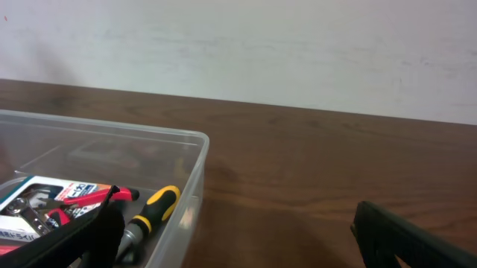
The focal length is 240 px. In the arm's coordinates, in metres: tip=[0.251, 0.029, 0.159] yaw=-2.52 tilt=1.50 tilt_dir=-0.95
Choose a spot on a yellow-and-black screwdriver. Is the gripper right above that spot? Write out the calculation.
Yellow-and-black screwdriver: at (161, 203)
Going straight down, the gripper lands: below the picture
Error right in the picture ≈ -0.086 m
Error up in the picture ≈ 0.141 m
Picture right, in the arm's axes = (cos(yaw), sin(yaw)) = (cos(-2.52), sin(-2.52)) = (-0.813, -0.582)
Picture up, in the arm's axes = (-sin(yaw), cos(yaw)) = (0.582, -0.813)
Move = error right × picture right + error up × picture up = -0.086 × (-0.813, -0.582) + 0.141 × (0.582, -0.813) = (0.152, -0.065) m
Goal = tip + move = (0.251, 0.029) + (0.152, -0.065) = (0.403, -0.036) m
Length of the move = √(0.152² + (-0.065)²) = 0.165 m
Lined up (within 0.02 m)? 0.165 ≥ 0.02, so no
